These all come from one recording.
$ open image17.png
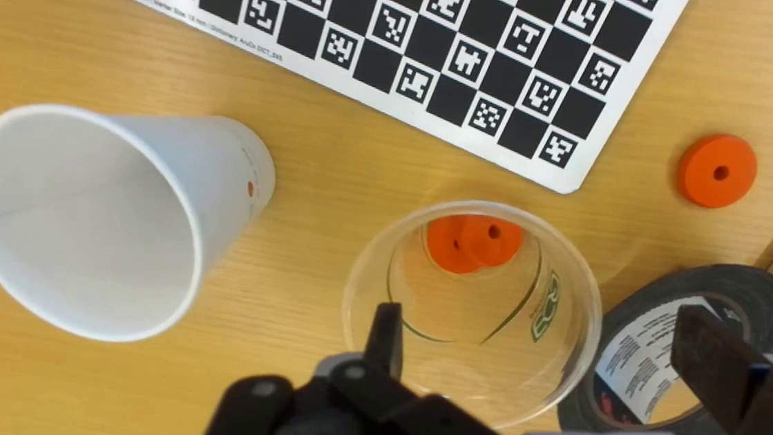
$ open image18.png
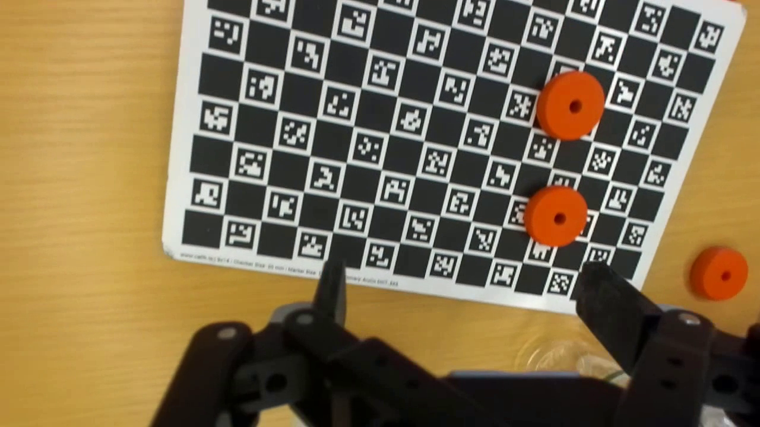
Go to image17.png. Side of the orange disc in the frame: right.
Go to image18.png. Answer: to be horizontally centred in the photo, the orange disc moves left.
